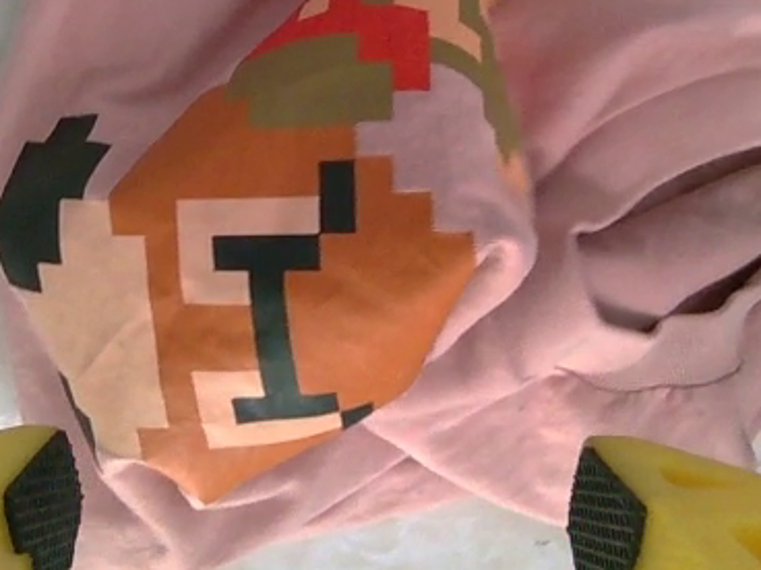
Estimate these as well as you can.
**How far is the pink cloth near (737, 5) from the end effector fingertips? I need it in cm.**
From the fingertips, the distance to the pink cloth near (737, 5) comes to 16.4 cm.

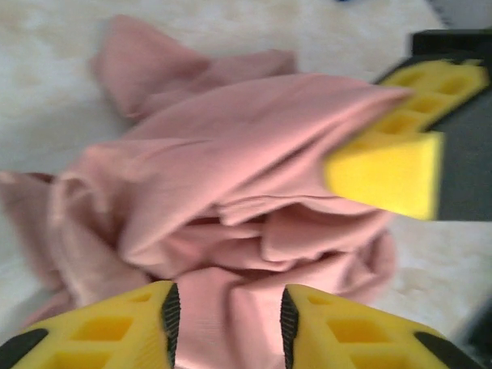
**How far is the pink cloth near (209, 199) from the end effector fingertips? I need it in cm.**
From the fingertips, the distance to the pink cloth near (209, 199) comes to 5.3 cm.

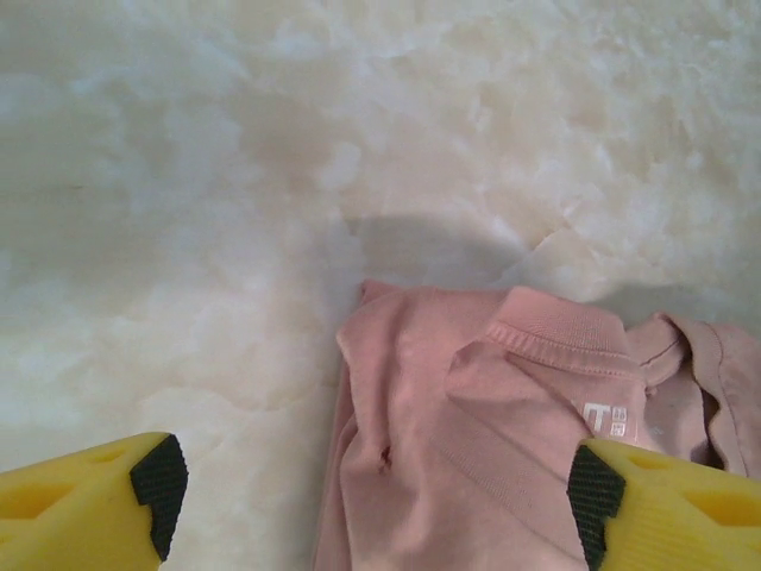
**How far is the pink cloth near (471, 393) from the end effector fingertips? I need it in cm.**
From the fingertips, the distance to the pink cloth near (471, 393) comes to 9.1 cm.

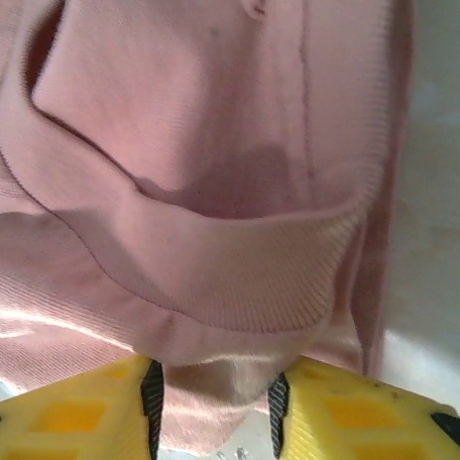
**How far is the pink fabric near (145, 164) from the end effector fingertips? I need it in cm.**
From the fingertips, the distance to the pink fabric near (145, 164) comes to 5.7 cm.

